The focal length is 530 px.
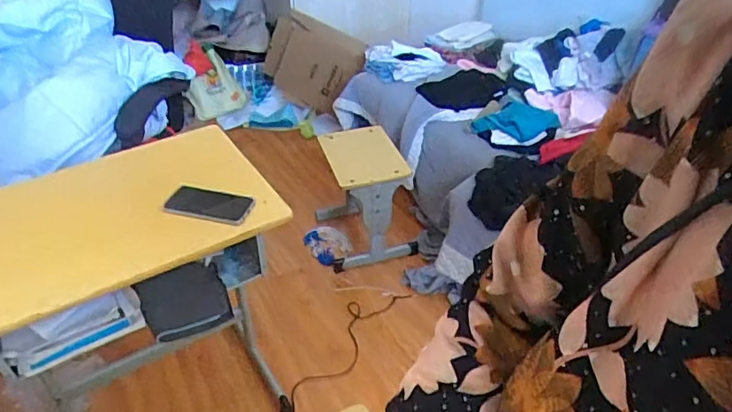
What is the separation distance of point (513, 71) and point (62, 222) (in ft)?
5.303

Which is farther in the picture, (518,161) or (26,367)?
(518,161)

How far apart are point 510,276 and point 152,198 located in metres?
0.944

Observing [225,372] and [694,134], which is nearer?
[694,134]

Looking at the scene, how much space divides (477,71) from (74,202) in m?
1.571

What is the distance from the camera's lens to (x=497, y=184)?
1540 millimetres

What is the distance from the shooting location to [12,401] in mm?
1348

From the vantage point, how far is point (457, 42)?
226.0 centimetres

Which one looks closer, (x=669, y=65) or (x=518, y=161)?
(x=669, y=65)

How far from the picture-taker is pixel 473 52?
7.231 ft

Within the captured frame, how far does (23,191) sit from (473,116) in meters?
1.399

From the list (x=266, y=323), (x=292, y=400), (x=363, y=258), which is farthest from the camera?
(x=363, y=258)

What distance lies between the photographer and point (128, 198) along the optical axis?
3.676 ft

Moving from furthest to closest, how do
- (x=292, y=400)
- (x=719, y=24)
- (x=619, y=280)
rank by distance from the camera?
(x=292, y=400) > (x=619, y=280) > (x=719, y=24)

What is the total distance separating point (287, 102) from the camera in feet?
8.433

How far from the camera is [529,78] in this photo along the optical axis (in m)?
1.981

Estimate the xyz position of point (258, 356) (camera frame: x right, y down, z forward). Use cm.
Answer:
(-31.8, 44.7, 157.5)

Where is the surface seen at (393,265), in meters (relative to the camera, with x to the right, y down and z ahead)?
(0.098, 0.211, 1.866)

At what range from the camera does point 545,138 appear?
5.794 feet

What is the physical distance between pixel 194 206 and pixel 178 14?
1.697 m

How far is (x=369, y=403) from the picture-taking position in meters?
1.476

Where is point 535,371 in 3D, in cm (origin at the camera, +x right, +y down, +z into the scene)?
(9.2, 9.0, 28.9)

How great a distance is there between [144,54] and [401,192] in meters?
0.989
